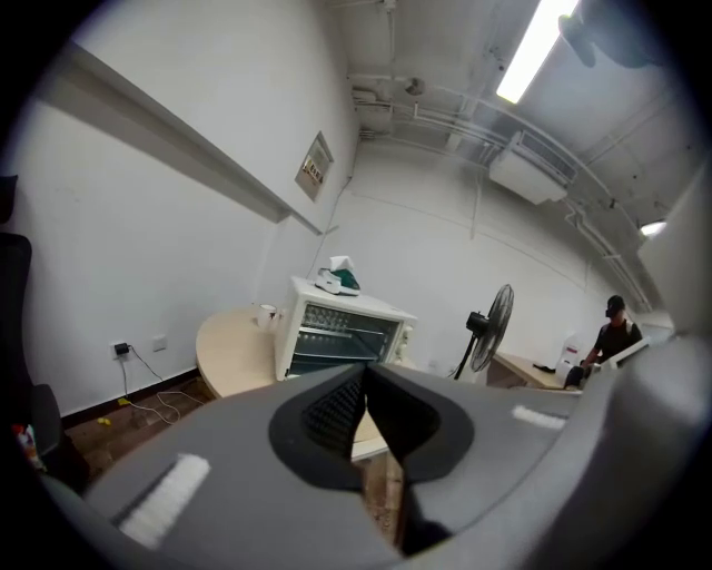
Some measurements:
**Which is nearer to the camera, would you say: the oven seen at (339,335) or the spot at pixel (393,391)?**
Pretty sure it's the spot at pixel (393,391).

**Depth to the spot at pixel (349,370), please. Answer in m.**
About 0.096 metres from the camera.

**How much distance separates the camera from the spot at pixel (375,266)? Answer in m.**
The spot at pixel (375,266) sits about 1.948 metres away.

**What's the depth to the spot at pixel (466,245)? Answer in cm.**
Approximately 183.6 centimetres.

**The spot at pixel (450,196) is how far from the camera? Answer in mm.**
1871 millimetres, roughly.

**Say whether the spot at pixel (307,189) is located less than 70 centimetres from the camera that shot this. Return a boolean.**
False

